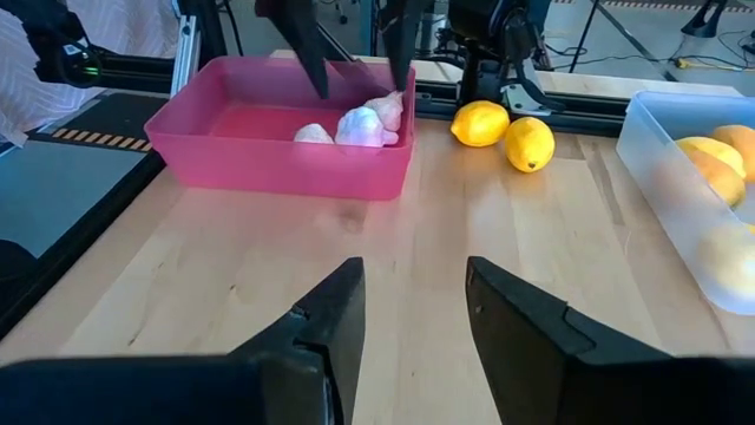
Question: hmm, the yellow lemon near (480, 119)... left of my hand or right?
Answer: right

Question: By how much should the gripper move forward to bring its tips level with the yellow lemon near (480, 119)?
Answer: approx. 34.8cm

